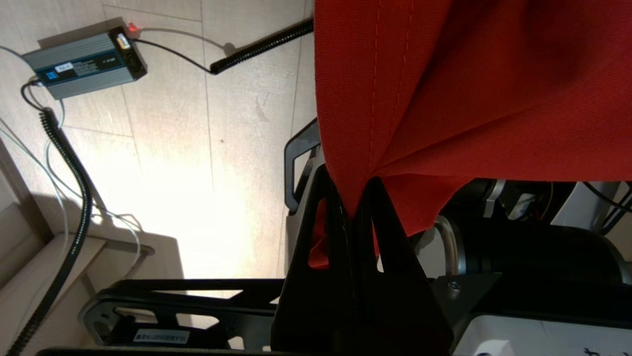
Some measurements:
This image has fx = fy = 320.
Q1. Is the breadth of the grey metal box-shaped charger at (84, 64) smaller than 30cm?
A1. yes

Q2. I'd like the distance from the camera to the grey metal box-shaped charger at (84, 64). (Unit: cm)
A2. 73.1

